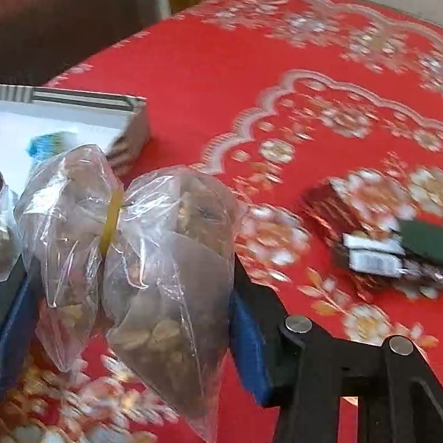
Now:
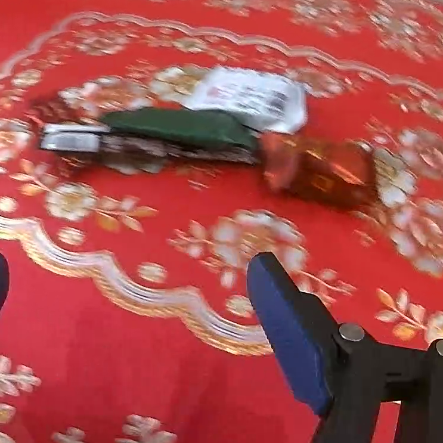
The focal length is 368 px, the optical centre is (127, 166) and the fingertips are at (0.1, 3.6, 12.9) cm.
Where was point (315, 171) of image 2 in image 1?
out of view
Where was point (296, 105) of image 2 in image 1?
out of view
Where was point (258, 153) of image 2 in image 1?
out of view
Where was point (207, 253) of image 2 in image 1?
out of view
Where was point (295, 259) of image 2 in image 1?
out of view
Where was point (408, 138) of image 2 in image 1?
out of view
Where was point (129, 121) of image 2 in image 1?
[423, 245]
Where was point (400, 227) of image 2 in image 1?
out of view
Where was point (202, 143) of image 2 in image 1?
out of view
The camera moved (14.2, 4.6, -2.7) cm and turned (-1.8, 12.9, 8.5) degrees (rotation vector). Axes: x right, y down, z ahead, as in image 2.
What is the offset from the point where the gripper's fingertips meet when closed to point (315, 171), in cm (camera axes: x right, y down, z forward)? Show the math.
Match in image 1: out of view, so can't triangulate
Estimated depth ≈ 18.1 cm
Right of the camera ≈ 10.2 cm
Down from the camera ≈ 0.3 cm
Offset = (right, down, depth) - fingertips = (10.2, 0.3, 18.1) - (0.1, 3.6, 12.9) = (10.1, -3.3, 5.2) cm
Between the fingers? no
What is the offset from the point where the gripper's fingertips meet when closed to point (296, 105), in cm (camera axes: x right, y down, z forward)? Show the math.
Match in image 1: out of view, so can't triangulate
Estimated depth ≈ 22.8 cm
Right of the camera ≈ 11.4 cm
Down from the camera ≈ -4.1 cm
Offset = (right, down, depth) - fingertips = (11.4, -4.1, 22.8) - (0.1, 3.6, 12.9) = (11.3, -7.7, 9.9) cm
Between the fingers? no
